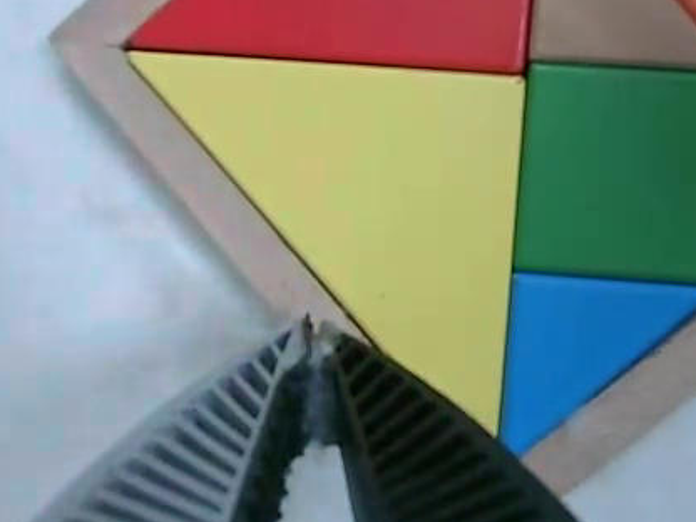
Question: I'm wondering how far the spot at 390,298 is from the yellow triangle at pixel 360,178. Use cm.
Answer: ~2.0cm

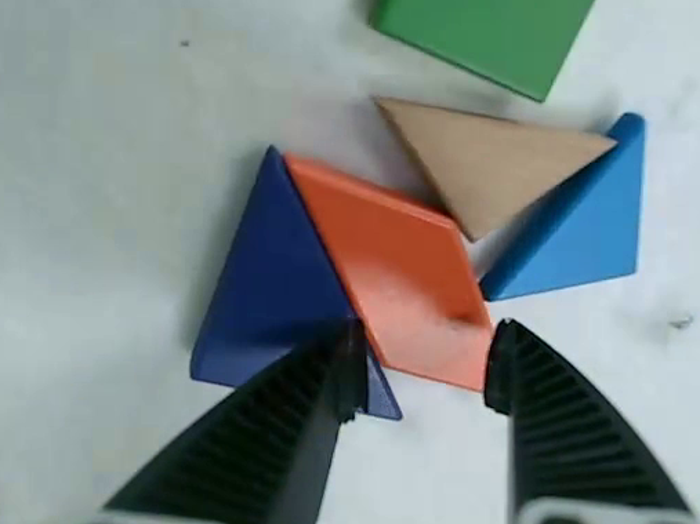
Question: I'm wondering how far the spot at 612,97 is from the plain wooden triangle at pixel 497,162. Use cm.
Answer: ~3.5cm

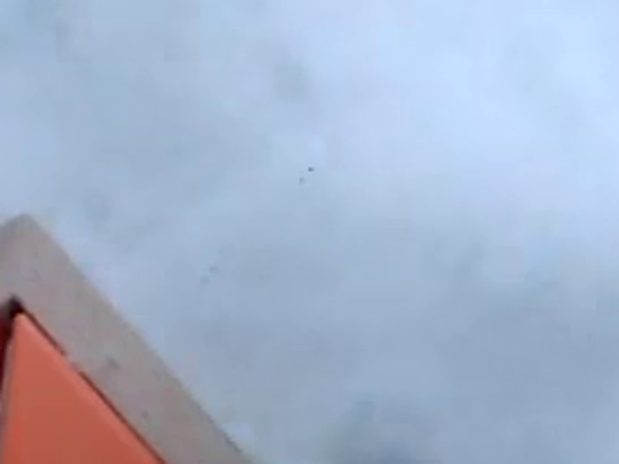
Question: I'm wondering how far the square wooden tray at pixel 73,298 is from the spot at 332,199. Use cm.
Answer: ~4.1cm

